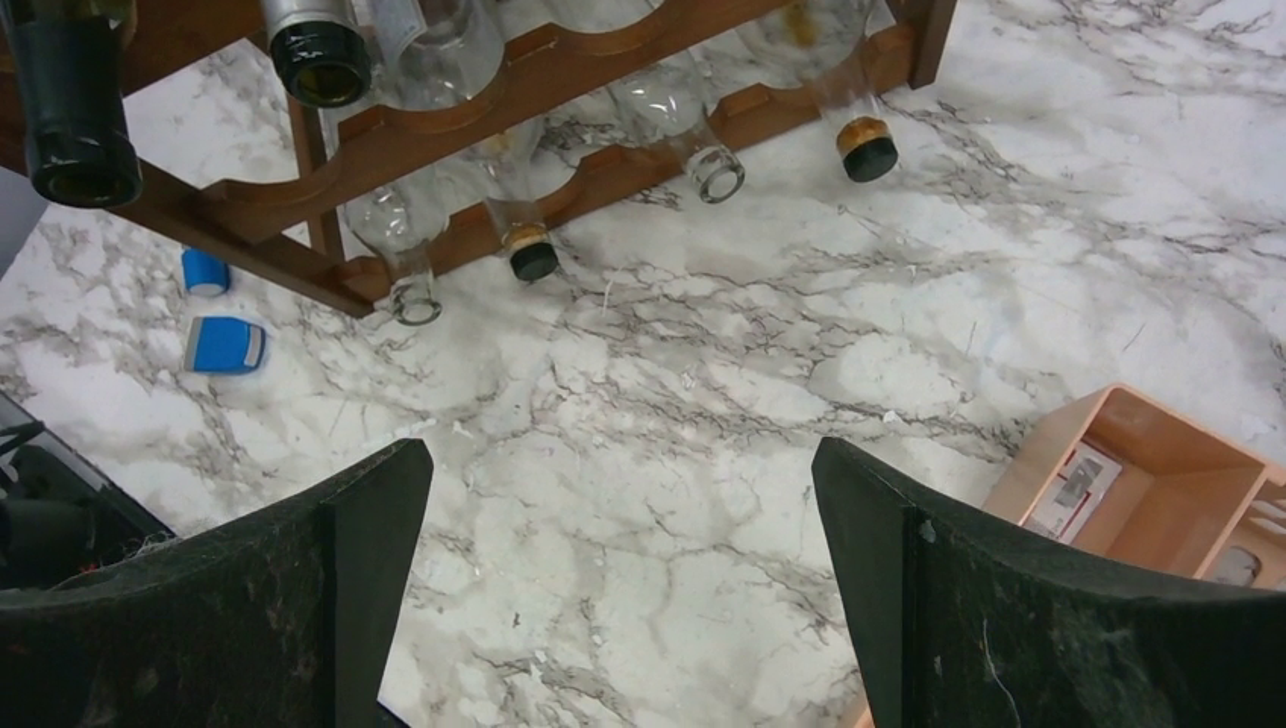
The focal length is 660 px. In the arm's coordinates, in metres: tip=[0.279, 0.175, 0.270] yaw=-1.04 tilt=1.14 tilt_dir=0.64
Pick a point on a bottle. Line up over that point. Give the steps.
Bottle: pixel (319, 53)
Spot straight below the gripper: (743, 507)
Offset right in the image ≈ -0.097 m
Offset up in the image ≈ 0.124 m
Image right, in the arm's axes = (cos(yaw), sin(yaw)) = (cos(-1.04), sin(-1.04)) = (0.506, -0.862)
Image up, in the arm's axes = (-sin(yaw), cos(yaw)) = (0.862, 0.506)
Move = offset right × image right + offset up × image up = -0.097 × (0.506, -0.862) + 0.124 × (0.862, 0.506) = (0.058, 0.146) m
Goal = tip + move = (0.279, 0.175) + (0.058, 0.146) = (0.337, 0.321) m
Distance to move = √(0.058² + 0.146²) = 0.157 m
Lined up before the move (within 0.02 m)? 0.157 ≥ 0.02, so no
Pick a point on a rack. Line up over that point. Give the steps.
Rack: pixel (225, 219)
Spot straight below the gripper: (743, 507)
Offset right in the image ≈ -0.259 m
Offset up in the image ≈ 0.150 m
Image right, in the arm's axes = (cos(yaw), sin(yaw)) = (cos(-1.04), sin(-1.04)) = (0.506, -0.862)
Image up, in the arm's axes = (-sin(yaw), cos(yaw)) = (0.862, 0.506)
Move = offset right × image right + offset up × image up = -0.259 × (0.506, -0.862) + 0.150 × (0.862, 0.506) = (-0.002, 0.299) m
Goal = tip + move = (0.279, 0.175) + (-0.002, 0.299) = (0.277, 0.474) m
Distance to move = √((-0.002)² + 0.299²) = 0.299 m
Lined up before the move (within 0.02 m)? 0.299 ≥ 0.02, so no
